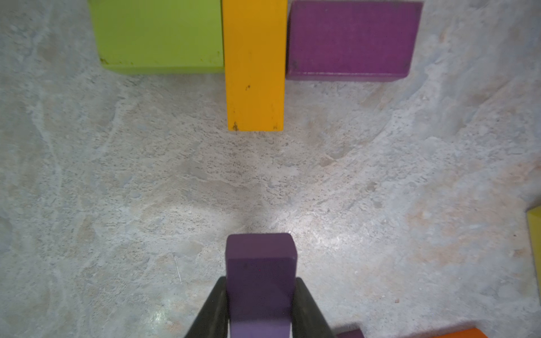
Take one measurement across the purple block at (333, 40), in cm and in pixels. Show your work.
True size ≈ 5.8 cm
Edge pixels: (288, 39), (414, 42)
Size in pixels = sqrt((414 - 288)^2 + (42 - 39)^2) = 126 px
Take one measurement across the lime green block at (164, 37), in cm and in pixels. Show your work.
True size ≈ 5.9 cm
Edge pixels: (95, 37), (222, 37)
Size in pixels = 222 - 95 = 127 px
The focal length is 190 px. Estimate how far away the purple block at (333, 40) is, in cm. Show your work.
Distance = focal length * true size / size in pixels = 190 * 5.8 / 126 = 8.7 cm
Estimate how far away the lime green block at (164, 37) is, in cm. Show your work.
Distance = focal length * true size / size in pixels = 190 * 5.9 / 127 = 8.8 cm
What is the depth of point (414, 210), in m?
0.124
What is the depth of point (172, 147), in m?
0.115
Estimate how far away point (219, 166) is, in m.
0.117
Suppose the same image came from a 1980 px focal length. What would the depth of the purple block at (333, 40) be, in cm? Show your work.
Distance = focal length * true size / size in pixels = 1980 * 5.8 / 126 = 91.1 cm
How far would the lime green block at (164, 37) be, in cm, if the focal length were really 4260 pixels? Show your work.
Distance = focal length * true size / size in pixels = 4260 * 5.9 / 127 = 197.9 cm
